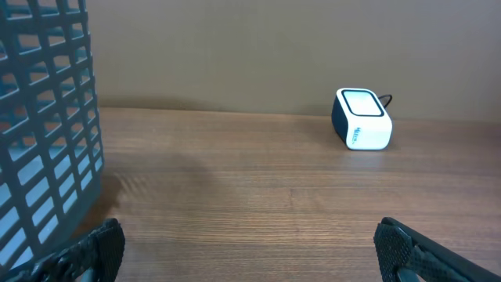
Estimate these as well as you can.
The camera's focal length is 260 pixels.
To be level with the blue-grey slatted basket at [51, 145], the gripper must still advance 12.7 cm.
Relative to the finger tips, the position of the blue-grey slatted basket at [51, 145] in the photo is higher.
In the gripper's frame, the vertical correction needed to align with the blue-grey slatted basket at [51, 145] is 2.8 cm down.
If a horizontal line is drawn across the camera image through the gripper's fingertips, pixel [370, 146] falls above it.
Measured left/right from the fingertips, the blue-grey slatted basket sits 17.7 cm left.
